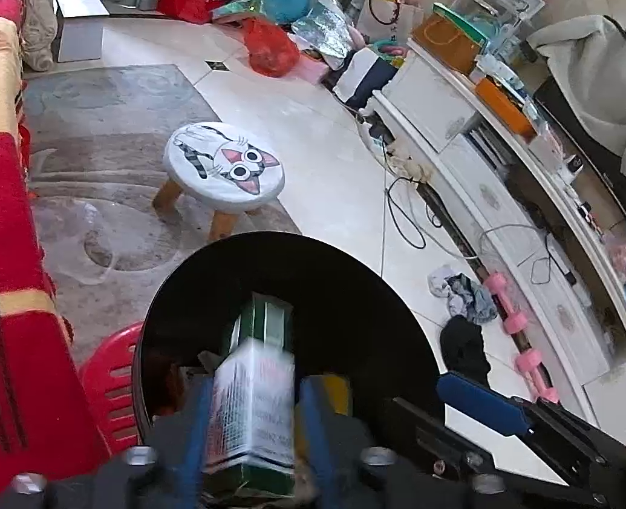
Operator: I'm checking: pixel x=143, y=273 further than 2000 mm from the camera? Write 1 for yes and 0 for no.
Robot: 0
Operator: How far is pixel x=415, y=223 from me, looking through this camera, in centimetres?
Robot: The range from the camera to pixel x=415, y=223 is 135.1 cm.
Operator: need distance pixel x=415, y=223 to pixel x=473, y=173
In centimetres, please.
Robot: The straight-line distance between pixel x=415, y=223 and pixel x=473, y=173 is 34.2 cm.
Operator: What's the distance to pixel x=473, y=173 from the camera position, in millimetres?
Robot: Looking through the camera, pixel x=473, y=173 is about 1379 mm away.
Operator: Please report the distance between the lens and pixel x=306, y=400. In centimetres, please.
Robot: In camera coordinates, pixel x=306, y=400 has a depth of 10.3 cm.
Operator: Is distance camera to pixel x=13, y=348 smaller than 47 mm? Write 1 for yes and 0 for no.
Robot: 0
